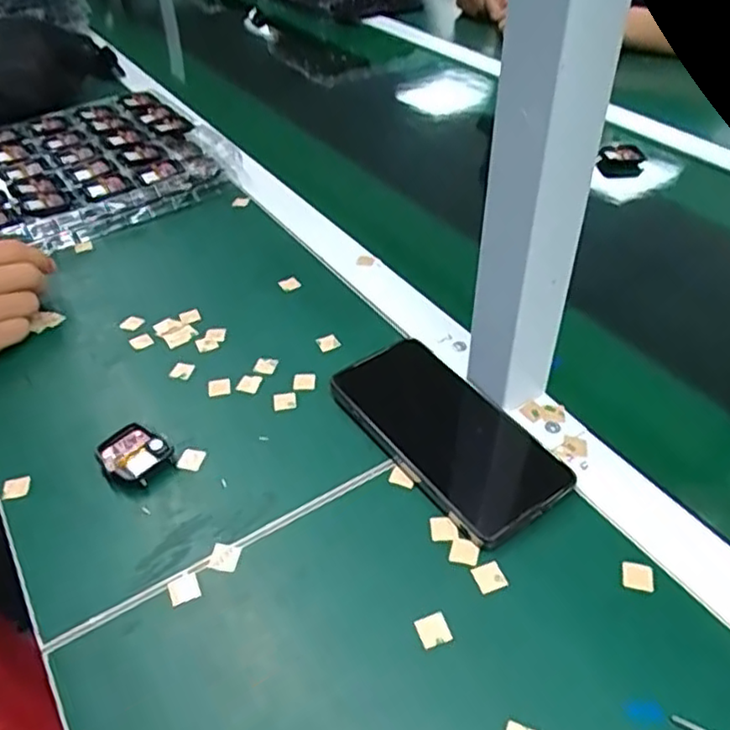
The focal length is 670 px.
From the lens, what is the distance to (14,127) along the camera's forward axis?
78.1 cm

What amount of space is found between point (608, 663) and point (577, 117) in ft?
0.884

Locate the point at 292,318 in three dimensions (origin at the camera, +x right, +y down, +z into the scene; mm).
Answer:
(-59, -38, 546)

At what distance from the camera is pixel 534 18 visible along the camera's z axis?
302 mm

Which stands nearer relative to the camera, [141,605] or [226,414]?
[141,605]

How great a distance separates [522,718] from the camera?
31.3cm

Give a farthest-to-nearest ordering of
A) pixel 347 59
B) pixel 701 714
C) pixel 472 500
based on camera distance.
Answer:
pixel 347 59
pixel 472 500
pixel 701 714

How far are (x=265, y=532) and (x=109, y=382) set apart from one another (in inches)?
7.45

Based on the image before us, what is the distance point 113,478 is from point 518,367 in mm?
266

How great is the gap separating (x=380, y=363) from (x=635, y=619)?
0.228 metres

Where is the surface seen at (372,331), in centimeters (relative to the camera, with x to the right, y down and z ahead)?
(0.5, -2.5, 50.1)

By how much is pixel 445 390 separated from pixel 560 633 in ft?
0.609

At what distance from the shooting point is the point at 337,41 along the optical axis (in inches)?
52.47

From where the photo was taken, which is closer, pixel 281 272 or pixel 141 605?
pixel 141 605

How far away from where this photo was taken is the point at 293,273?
0.584m

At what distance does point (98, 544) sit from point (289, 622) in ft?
0.421

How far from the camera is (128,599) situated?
0.363 metres

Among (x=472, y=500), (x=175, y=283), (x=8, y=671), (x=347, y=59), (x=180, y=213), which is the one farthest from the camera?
(x=347, y=59)

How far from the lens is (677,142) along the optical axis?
73.3 cm

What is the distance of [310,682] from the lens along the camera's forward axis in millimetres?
324

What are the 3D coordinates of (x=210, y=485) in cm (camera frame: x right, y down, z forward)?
(-9.7, 7.6, 42.0)

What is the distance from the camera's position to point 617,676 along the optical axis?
1.072 feet

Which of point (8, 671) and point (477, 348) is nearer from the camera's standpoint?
point (477, 348)
